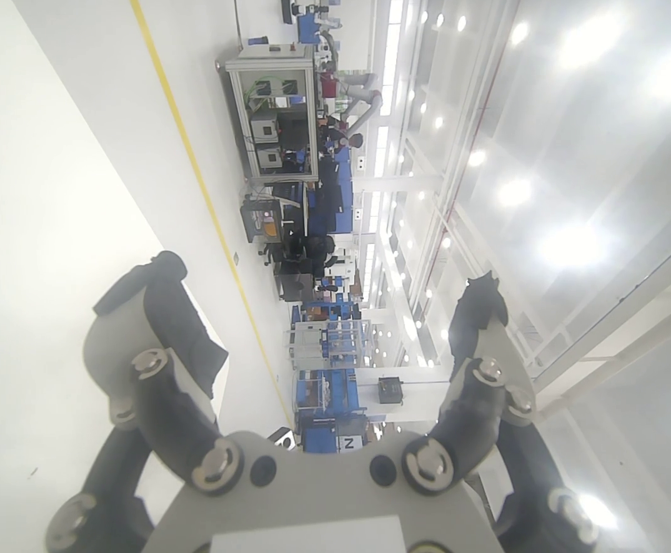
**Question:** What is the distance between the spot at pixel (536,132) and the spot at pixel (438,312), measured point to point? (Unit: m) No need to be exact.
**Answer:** Straight line: 4.27 m.

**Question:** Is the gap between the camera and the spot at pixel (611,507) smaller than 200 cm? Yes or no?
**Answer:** no

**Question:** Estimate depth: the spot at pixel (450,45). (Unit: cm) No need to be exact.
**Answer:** Maybe 522 cm.

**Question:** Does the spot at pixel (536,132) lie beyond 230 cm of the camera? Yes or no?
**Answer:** yes

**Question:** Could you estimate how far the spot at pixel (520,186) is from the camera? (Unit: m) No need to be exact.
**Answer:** About 4.61 m from the camera.

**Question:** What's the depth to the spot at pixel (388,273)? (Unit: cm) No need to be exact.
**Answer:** 711 cm or so.

